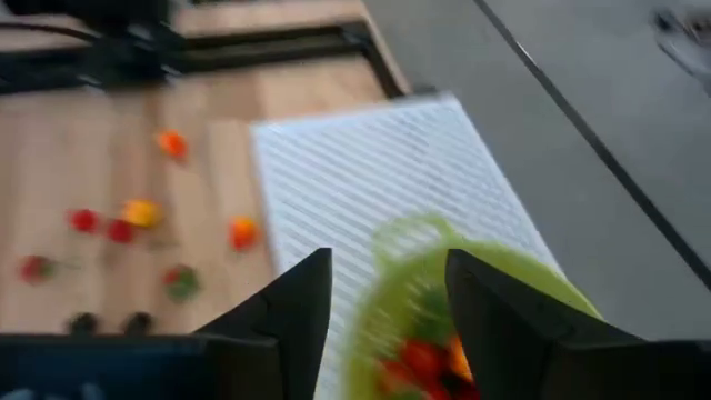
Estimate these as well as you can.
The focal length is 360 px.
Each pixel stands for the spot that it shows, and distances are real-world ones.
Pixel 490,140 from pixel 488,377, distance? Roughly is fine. 175 cm.
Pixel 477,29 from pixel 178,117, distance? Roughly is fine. 214 cm.
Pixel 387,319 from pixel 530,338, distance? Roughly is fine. 15 cm.
